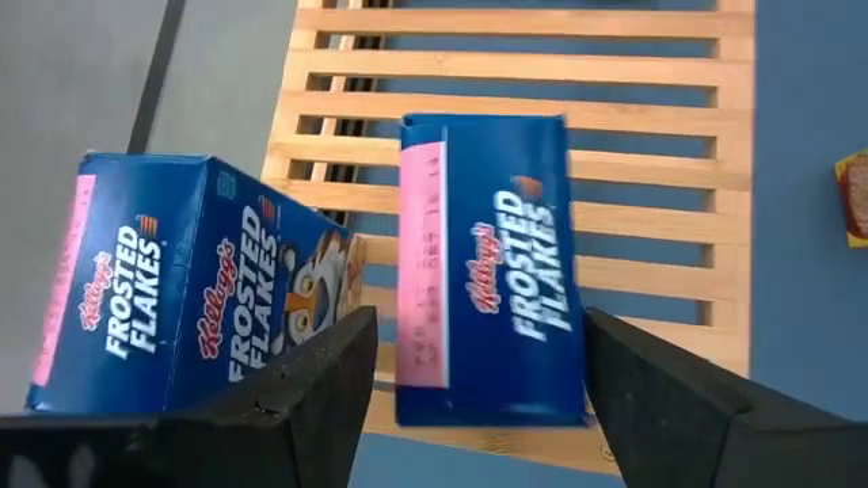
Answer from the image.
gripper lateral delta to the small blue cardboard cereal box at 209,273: 7.2 cm left
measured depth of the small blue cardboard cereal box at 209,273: 11.7 cm
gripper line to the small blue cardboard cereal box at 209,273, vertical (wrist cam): 0.9 cm up
